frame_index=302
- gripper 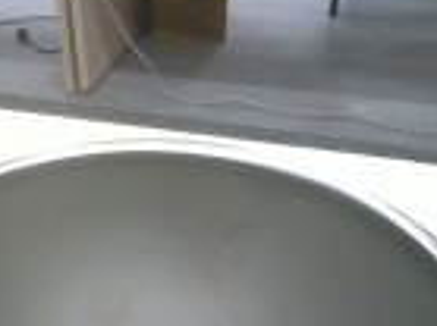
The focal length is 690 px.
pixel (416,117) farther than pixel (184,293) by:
1.61 m.
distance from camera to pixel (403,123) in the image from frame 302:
1.69 m.
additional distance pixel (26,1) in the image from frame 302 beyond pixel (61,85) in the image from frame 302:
0.48 m.
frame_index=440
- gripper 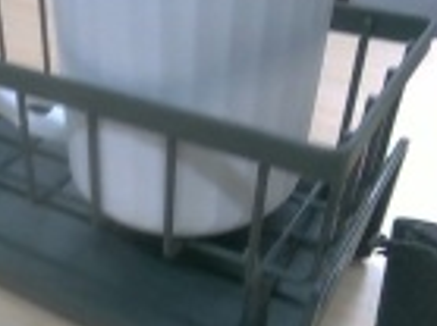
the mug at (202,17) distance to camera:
0.18 m.
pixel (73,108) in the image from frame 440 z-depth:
0.20 m.
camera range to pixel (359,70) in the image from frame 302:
1.90 m.
